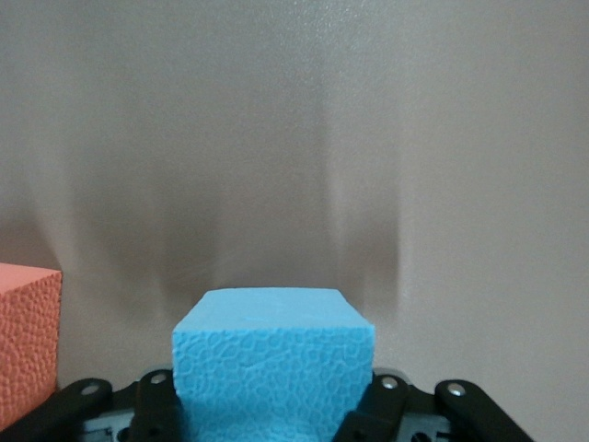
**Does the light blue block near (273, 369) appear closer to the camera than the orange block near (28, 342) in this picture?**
yes

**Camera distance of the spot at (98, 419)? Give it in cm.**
10.2 cm

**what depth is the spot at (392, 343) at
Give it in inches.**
6.6 in

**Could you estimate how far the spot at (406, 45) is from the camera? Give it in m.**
0.151 m

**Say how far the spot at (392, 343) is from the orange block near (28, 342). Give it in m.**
0.158 m

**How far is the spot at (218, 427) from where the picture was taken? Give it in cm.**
10.3 cm

